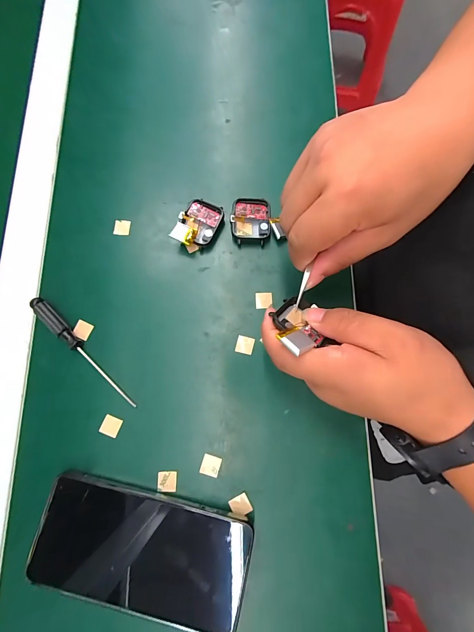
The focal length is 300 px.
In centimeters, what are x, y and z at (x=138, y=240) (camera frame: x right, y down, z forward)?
(-9.8, -7.5, 29.8)

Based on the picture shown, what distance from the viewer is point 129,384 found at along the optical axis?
0.26m

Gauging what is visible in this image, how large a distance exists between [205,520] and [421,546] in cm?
84.4

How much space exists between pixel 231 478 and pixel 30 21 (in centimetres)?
77.2

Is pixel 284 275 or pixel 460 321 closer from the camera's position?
pixel 460 321

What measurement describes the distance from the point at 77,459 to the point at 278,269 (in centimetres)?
24.5

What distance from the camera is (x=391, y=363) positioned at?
0.18 m

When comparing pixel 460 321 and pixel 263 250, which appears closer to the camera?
pixel 460 321

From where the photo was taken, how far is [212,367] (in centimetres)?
26.7

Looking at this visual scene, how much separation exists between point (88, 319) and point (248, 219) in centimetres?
17.9

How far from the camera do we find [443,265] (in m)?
0.23

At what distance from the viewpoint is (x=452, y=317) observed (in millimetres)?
220

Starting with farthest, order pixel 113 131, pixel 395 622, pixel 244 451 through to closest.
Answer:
1. pixel 395 622
2. pixel 113 131
3. pixel 244 451

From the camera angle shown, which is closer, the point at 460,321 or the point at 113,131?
the point at 460,321

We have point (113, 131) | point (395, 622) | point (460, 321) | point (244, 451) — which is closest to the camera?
point (460, 321)

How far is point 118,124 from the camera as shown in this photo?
1.087 feet

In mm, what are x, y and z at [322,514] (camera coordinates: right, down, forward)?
(70, 162, 238)

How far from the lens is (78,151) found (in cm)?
32.0

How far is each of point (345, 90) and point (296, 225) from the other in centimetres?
119.8

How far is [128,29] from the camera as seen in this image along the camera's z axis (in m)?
0.35

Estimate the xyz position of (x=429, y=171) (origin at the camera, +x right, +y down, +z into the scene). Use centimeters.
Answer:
(10.6, -8.0, 16.4)

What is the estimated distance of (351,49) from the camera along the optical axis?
1220 mm
